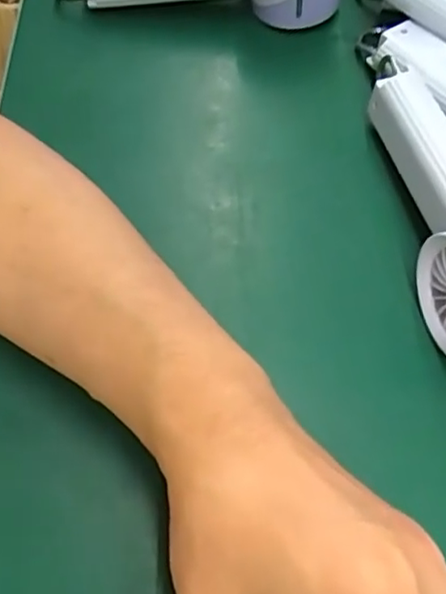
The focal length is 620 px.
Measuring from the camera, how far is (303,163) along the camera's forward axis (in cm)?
37.5

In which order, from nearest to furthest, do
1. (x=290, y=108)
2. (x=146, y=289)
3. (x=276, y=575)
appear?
(x=276, y=575)
(x=146, y=289)
(x=290, y=108)

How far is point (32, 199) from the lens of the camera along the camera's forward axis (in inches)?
10.41

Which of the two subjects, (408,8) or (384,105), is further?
(408,8)

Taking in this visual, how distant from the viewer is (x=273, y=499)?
7.98 inches

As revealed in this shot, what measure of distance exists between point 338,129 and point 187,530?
0.877 feet

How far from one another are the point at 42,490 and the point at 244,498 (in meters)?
0.124

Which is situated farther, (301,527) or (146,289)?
(146,289)

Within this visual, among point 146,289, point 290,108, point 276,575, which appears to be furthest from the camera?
point 290,108

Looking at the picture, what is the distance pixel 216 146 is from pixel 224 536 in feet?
0.792

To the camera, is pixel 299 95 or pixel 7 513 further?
pixel 299 95

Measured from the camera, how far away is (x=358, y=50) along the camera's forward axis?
41.2 centimetres

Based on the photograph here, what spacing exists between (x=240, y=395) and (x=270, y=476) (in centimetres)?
3.4

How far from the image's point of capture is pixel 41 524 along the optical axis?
28.0 centimetres

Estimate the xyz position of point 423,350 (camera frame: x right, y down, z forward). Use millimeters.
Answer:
(102, 27, 325)

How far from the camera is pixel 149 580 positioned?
0.895 feet

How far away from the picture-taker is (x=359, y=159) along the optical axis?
1.238ft

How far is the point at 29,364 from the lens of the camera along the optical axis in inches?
11.50

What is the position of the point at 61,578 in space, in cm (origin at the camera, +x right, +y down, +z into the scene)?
(-7.1, 12.2, 27.2)

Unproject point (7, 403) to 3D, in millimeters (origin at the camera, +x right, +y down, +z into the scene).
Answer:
(-104, 51, 294)

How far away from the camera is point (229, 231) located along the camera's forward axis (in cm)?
34.4

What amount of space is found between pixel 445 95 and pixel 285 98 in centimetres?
10.0

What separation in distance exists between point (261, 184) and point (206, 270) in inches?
2.60
